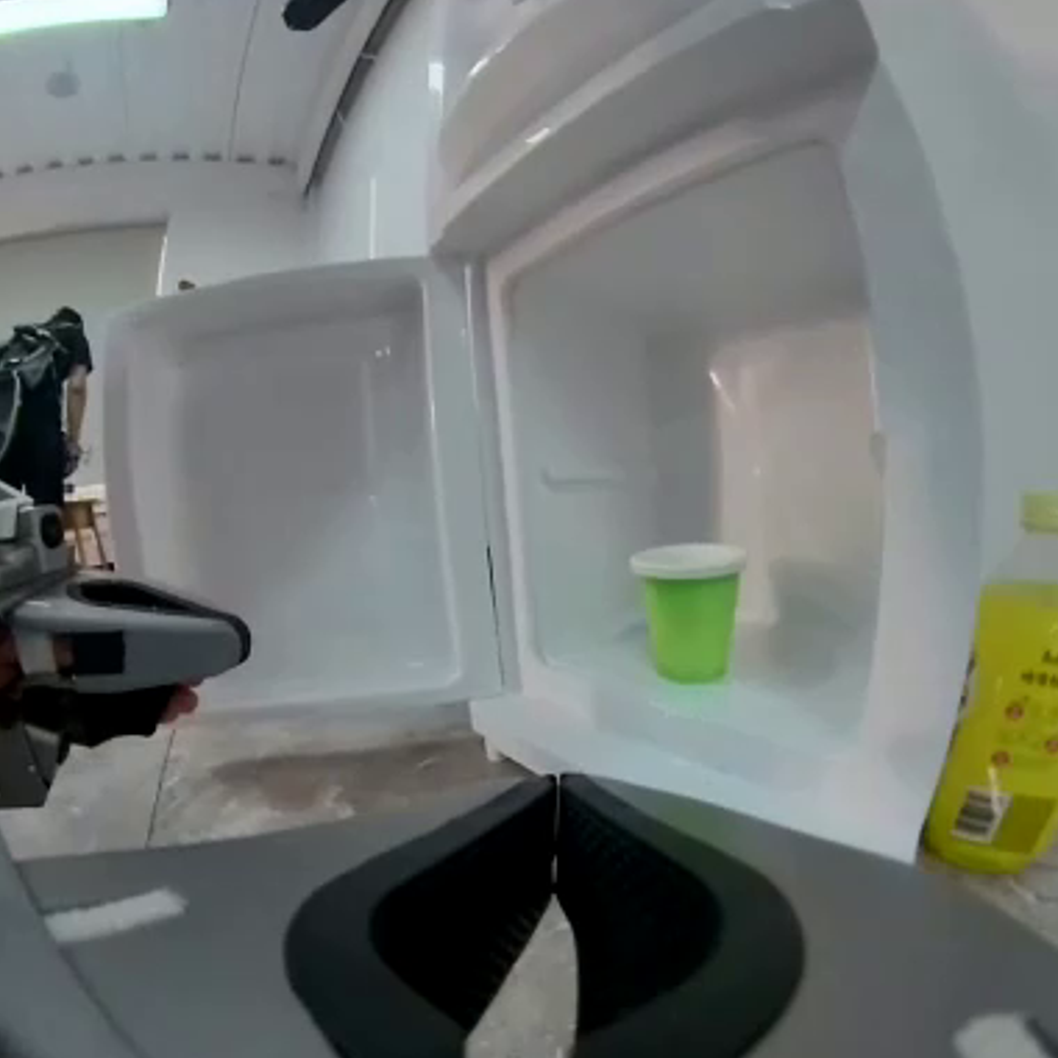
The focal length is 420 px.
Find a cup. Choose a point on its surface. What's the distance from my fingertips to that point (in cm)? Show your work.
Where the fingertips would meet: pixel (531, 765), depth: about 10.7 cm
Cup: pixel (686, 613), depth: about 24.2 cm
Ahead = object depth - fingertip depth = 24.2 - 10.7 = 13.5 cm
Right of the fingertips: about 8.3 cm
Down from the fingertips: about -2.6 cm
Straight-line distance = sqrt(ahead^2 + right^2 + down^2) = sqrt(13.5^2 + 8.3^2 + (-2.6)^2) = 16.1 cm
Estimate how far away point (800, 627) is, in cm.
31.9
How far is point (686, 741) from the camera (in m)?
0.224
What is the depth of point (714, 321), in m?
0.326
